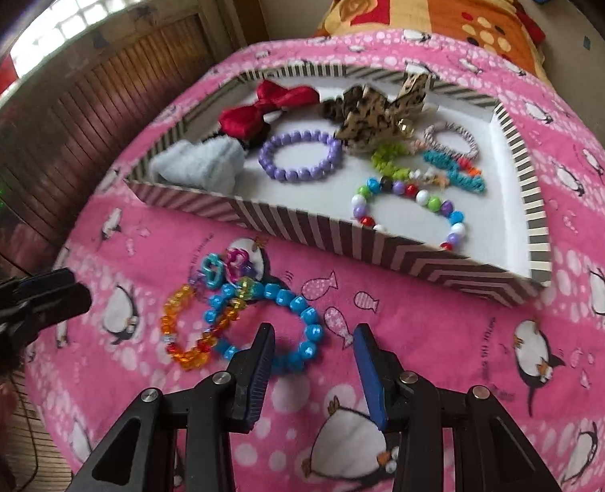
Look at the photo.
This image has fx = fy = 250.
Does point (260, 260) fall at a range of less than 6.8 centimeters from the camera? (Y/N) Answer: N
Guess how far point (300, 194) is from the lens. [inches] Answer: 6.9 inches
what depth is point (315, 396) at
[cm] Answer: 10.7 centimeters
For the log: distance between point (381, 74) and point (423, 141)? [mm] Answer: 111 millimeters
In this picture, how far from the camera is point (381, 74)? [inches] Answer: 8.7 inches
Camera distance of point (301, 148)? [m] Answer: 0.203 meters
